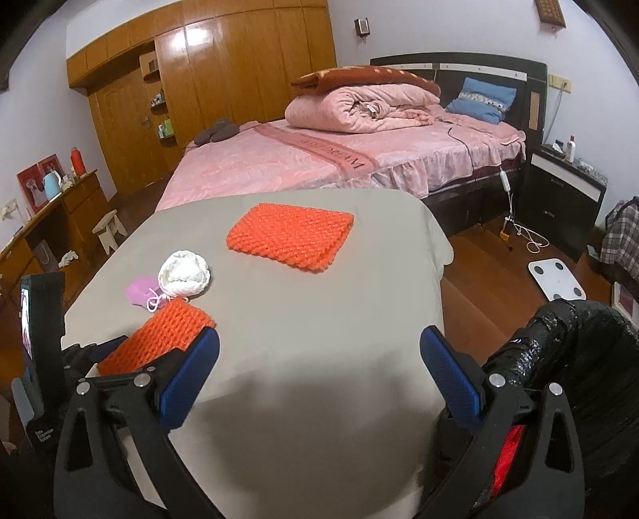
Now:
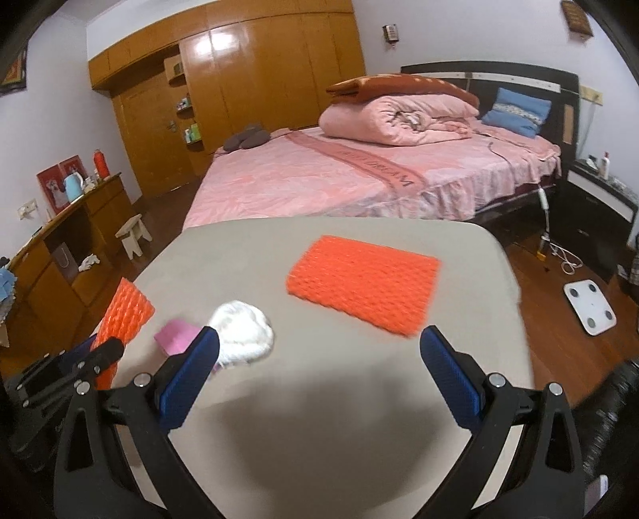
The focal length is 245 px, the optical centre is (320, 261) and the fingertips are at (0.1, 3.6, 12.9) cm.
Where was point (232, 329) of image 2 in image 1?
[178, 269]
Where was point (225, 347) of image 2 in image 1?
[172, 284]
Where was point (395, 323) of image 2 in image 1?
[305, 262]
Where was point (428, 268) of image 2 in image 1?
[340, 220]
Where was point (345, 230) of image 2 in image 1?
[281, 199]
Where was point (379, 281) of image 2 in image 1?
[298, 233]
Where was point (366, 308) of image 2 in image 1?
[282, 252]
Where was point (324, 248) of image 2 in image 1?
[259, 212]
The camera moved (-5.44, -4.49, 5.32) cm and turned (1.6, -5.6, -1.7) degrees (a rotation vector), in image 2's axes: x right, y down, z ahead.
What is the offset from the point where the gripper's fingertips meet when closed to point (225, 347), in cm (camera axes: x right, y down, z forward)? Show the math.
Match in image 1: (172, 284)
Lens distortion: too large to triangulate
Depth by eye ≈ 18.5 cm
Right of the camera ≈ -7.9 cm
Down from the camera ≈ 7.2 cm
From the fingertips = (right, down, depth) − fingertips = (-7.9, 7.2, 18.5) − (0.1, 3.6, 12.9) = (-8.0, 3.6, 5.6) cm
Would the fingertips close on that exact spot? no
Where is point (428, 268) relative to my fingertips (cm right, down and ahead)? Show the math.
Match in image 1: (340, 220)
Lens distortion: too large to triangulate
Depth by eye ≈ 22.6 cm
Right of the camera ≈ 10.7 cm
Down from the camera ≈ 0.6 cm
From the fingertips = (right, down, depth) − fingertips = (10.7, 0.6, 22.6) − (0.1, 3.6, 12.9) = (10.6, -3.0, 9.7) cm
Would the fingertips close on that exact spot? no
